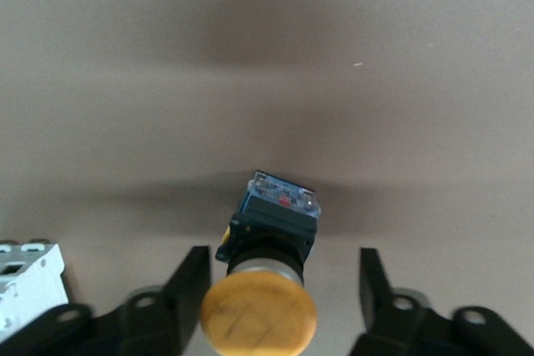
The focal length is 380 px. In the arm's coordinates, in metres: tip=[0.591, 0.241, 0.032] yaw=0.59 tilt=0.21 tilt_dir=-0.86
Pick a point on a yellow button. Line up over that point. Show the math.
Yellow button: at (259, 319)
Spot straight below the gripper: (287, 267)
Gap right in the picture: about -0.007 m
Gap up in the picture: about 0.014 m (as if seen from straight overhead; perspective puts the point's pixel below the landing spot)
Picture right, in the arm's axes = (cos(yaw), sin(yaw)) = (cos(0.59), sin(0.59)) = (0.831, 0.556)
Picture up, in the arm's axes = (-sin(yaw), cos(yaw)) = (-0.556, 0.831)
Move = gap right * picture right + gap up * picture up = -0.007 * (0.831, 0.556) + 0.014 * (-0.556, 0.831) = (-0.014, 0.008) m
New position = tip + move = (0.591, 0.241) + (-0.014, 0.008) = (0.577, 0.249) m
Length of the move = sqrt((-0.014)^2 + 0.008^2) = 0.016 m
Lined up to begin with (within 0.02 m)? 0.016 < 0.02, so yes
